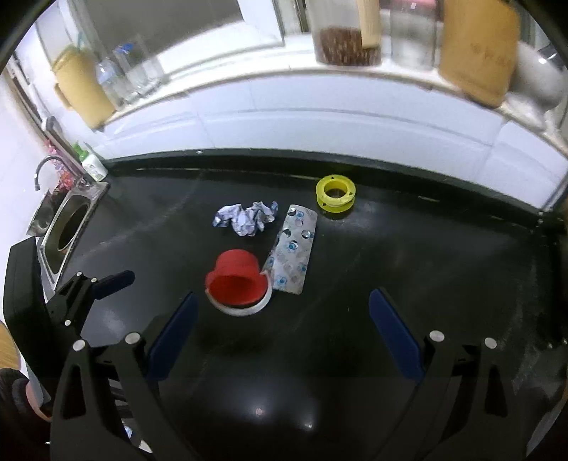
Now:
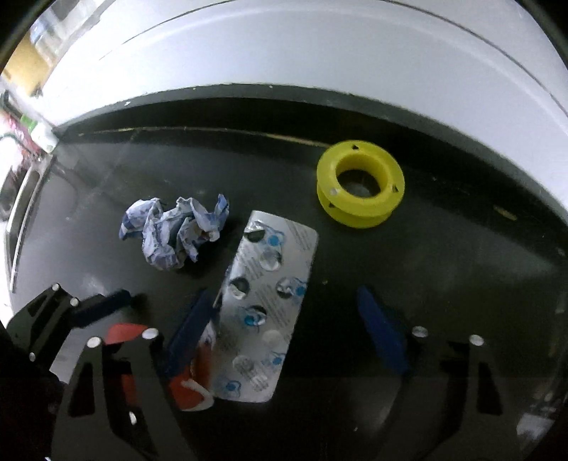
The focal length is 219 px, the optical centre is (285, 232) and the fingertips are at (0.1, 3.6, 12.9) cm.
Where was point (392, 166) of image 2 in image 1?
[350, 183]
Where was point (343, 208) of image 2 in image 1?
[327, 203]
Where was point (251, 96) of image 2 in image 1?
[283, 156]
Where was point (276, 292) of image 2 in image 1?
[301, 235]
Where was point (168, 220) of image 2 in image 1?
[252, 210]
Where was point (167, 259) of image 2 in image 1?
[251, 226]
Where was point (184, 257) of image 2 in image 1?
[256, 228]
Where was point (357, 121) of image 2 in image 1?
[334, 166]
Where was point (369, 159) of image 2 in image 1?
[339, 182]
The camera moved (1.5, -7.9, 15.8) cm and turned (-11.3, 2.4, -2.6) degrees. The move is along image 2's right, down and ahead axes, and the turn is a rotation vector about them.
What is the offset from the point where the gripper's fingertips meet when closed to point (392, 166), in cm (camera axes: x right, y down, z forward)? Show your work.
Same point in image 1: (350, 183)
Lens distortion: too large to triangulate
Estimated depth ≈ 12.3 cm
Right of the camera ≈ 6.8 cm
Down from the camera ≈ -4.2 cm
From the fingertips = (right, down, depth) − fingertips = (6.8, -4.2, 12.3) − (0.1, 3.6, 12.9) = (6.7, -7.8, -0.6) cm
Would the fingertips close on that exact spot? no
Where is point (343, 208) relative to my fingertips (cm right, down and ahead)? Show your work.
Same point in image 1: (327, 203)
Lens distortion: small
Corrected for the turn = (327, 203) rotated by (11.3, -2.4, 2.6) degrees = (322, 160)
Parallax in y = 160 − 208 = -48 px
Pixels from centre = 160 − 232 = -72 px
Depth = (focal length × move down − pixels from centre × move ahead) ÷ parallax = (219 × (-7.9) − (-72) × 15.8) ÷ (-48) = (-1730.1 − (-1137.6)) ÷ (-48) = -592.5 ÷ (-48) = 12.3 cm
Right of the camera ≈ 3.4 cm
Down from the camera ≈ -1.4 cm
From the fingertips = (right, down, depth) − fingertips = (3.4, -1.4, 12.3) − (0.1, 3.6, 12.9) = (3.3, -5.0, -0.6) cm
Would the fingertips close on that exact spot? no
